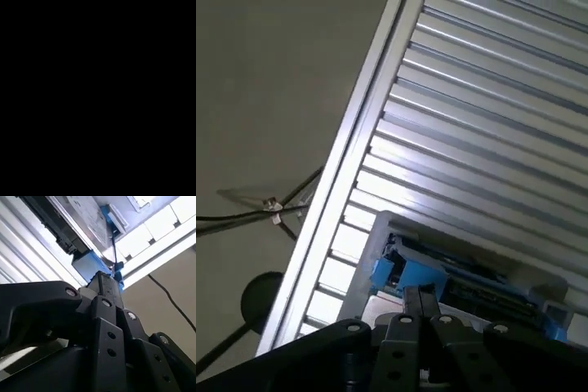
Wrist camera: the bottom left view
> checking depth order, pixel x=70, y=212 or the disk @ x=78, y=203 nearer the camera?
pixel x=70, y=212
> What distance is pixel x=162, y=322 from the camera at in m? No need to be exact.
approx. 1.45 metres
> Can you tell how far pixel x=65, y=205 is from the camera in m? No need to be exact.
approx. 0.17 metres
